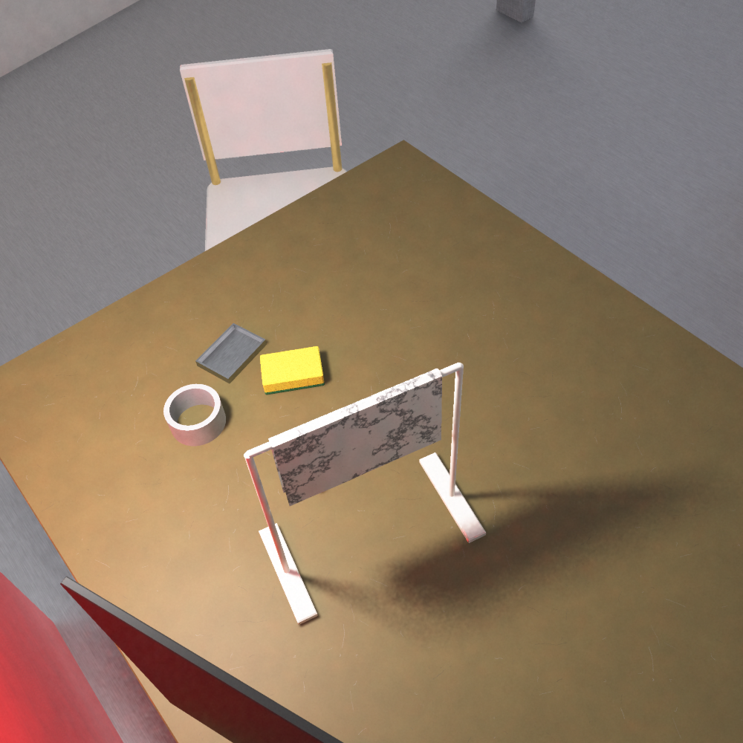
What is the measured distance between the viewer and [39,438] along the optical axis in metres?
1.338

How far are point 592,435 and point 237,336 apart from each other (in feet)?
2.161

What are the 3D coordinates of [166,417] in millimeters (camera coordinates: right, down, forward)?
(-341, 76, 1294)

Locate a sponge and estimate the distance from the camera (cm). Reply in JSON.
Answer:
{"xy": [291, 370], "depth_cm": 136.2}

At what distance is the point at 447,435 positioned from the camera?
4.269 ft

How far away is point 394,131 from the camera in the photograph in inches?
130.11

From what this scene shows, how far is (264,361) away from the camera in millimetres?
1377

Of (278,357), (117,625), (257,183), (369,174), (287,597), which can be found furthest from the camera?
(257,183)

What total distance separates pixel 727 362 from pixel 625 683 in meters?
0.607

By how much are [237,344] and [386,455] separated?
0.523 m

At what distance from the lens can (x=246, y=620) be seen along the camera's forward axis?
112.6cm

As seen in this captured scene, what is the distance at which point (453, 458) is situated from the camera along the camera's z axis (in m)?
1.127

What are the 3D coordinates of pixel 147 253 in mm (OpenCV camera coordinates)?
(-838, -441, 2919)

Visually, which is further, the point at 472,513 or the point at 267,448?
the point at 472,513

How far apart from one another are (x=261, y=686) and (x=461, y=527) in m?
0.366

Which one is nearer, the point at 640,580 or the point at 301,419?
the point at 640,580

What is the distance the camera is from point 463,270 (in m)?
1.532

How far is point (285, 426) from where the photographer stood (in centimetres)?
132.8
